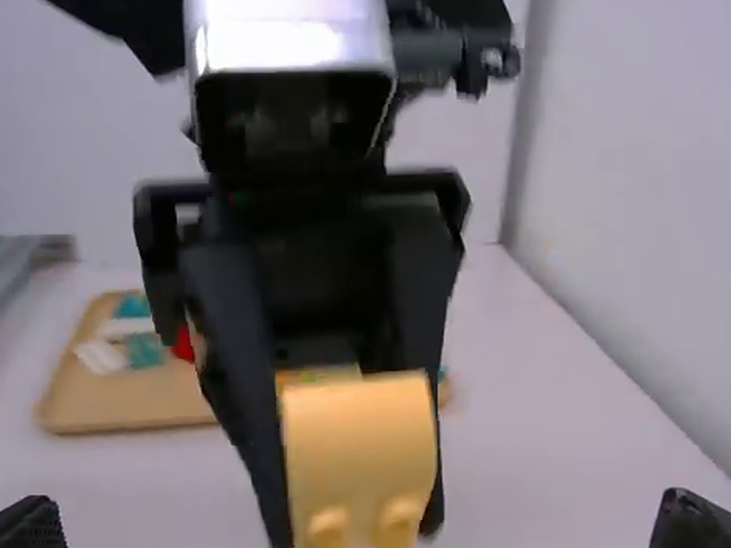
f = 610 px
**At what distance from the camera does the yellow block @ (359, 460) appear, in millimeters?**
Its depth is about 123 mm.

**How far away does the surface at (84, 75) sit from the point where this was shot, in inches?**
The camera is 29.5 in from the surface at (84, 75).

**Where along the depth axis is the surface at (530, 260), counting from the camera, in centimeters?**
Roughly 89.5 cm from the viewpoint.

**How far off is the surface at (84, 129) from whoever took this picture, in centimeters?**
Its depth is about 77.6 cm.

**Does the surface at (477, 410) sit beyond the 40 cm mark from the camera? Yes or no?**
yes

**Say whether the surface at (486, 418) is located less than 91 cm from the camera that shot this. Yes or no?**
yes

